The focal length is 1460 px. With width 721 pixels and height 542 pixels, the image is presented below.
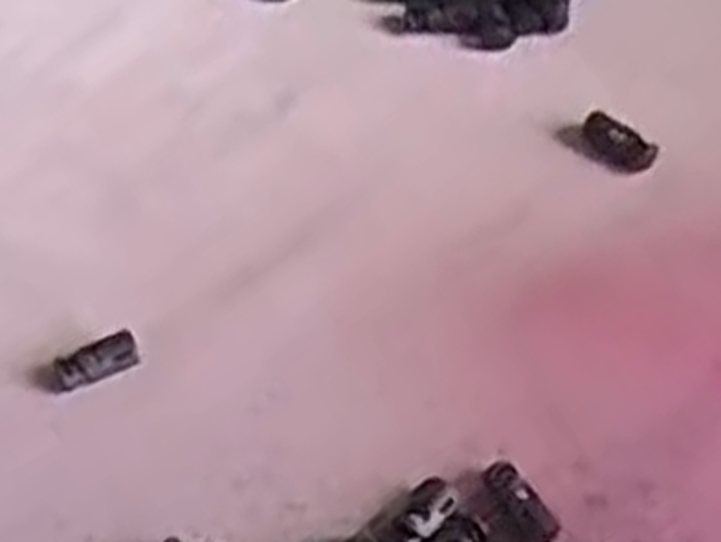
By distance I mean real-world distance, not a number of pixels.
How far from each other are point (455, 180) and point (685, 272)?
87 millimetres

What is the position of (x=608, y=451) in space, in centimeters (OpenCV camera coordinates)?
(7.6, 5.5, 45.1)

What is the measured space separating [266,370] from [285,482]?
4.4cm

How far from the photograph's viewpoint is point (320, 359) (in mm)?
469

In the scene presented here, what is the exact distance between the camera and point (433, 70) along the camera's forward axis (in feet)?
1.87

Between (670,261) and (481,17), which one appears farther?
(481,17)

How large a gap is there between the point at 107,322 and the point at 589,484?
0.540 ft

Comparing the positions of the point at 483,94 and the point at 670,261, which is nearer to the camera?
the point at 670,261

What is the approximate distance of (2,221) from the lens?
0.51 meters

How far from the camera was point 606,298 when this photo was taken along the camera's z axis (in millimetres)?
497

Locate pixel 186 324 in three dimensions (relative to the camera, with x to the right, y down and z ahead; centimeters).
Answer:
(-5.8, 1.8, 48.2)

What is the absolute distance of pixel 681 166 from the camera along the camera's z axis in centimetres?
53.2

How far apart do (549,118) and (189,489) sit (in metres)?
0.21

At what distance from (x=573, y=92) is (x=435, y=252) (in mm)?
96

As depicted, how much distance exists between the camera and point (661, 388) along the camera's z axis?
469mm

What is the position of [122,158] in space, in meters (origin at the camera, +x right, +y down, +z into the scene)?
(-0.088, -0.041, 0.534)

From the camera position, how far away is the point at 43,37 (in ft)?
1.90

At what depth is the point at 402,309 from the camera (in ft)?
1.59

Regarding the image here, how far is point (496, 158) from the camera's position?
538 millimetres

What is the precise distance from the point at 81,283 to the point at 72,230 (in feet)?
0.09
